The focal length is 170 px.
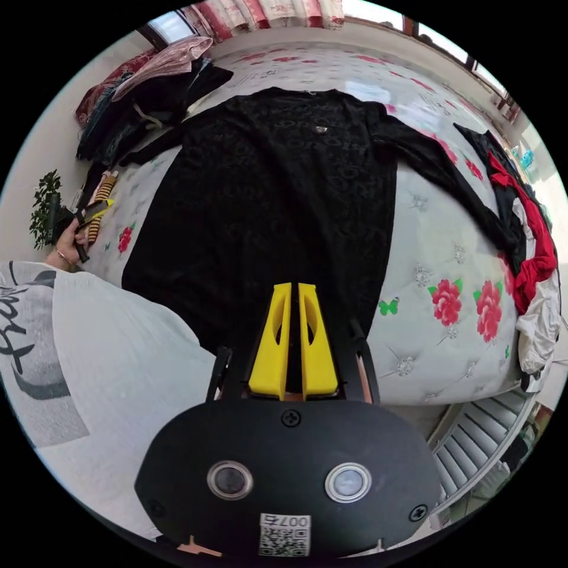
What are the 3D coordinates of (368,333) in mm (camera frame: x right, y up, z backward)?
(178, -91, -304)

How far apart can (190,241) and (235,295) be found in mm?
191

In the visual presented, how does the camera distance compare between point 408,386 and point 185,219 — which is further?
point 185,219

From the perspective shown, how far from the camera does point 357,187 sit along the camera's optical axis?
0.320m

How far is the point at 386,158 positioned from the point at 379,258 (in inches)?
11.58

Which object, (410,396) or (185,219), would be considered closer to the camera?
(410,396)

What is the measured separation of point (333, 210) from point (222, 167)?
0.329 meters

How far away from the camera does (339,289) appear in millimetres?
318

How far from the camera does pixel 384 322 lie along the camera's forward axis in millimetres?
301

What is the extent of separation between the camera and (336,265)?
32.2 centimetres

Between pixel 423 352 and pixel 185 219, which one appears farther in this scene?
pixel 185 219

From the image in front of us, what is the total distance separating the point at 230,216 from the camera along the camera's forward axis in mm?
362

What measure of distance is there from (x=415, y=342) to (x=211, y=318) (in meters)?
0.465

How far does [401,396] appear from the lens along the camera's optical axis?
279 millimetres

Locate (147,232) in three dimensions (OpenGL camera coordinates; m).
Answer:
(-0.428, 0.177, -0.407)

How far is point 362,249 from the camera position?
315mm

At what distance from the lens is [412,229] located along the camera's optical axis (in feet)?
0.987

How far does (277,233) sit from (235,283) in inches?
5.60

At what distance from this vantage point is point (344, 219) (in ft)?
1.058

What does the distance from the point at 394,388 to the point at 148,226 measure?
2.661 ft

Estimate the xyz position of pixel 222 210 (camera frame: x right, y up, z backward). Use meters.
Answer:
(-0.144, 0.191, -0.366)
